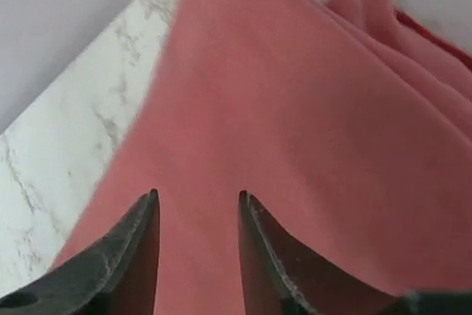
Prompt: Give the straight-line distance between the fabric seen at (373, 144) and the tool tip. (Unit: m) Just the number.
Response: 0.059

